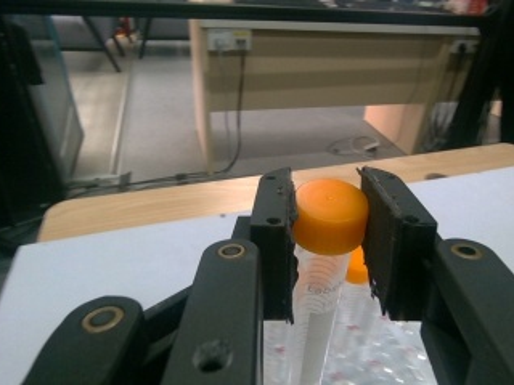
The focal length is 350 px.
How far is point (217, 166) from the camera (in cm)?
181.8
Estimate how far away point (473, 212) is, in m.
0.449
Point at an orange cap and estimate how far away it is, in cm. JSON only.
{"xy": [330, 226], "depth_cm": 9.5}
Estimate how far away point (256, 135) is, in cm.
214.6
